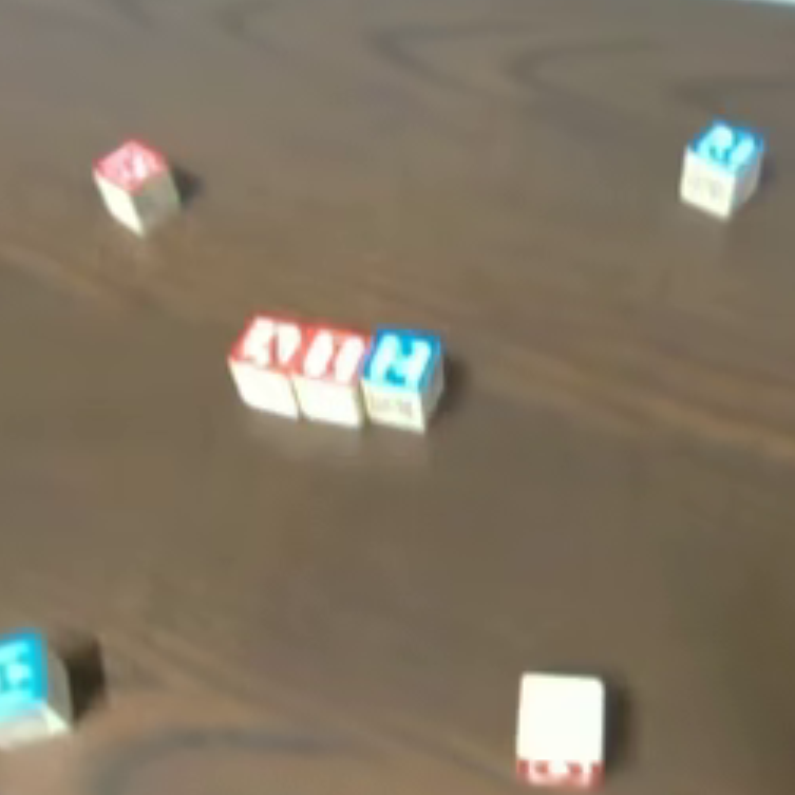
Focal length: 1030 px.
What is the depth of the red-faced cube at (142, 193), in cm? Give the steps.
Actual size ≈ 4.1 cm
Endpoints: (115, 153), (161, 221)
Size in the image = √((161 − 115)² + (221 − 153)²) = 82 px
Distance = focal length × actual size / size in the image = 1030 × 4.1 / 82 = 51.5 cm
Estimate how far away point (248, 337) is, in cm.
47.2
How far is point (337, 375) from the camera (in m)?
0.46
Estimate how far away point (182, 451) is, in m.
0.48
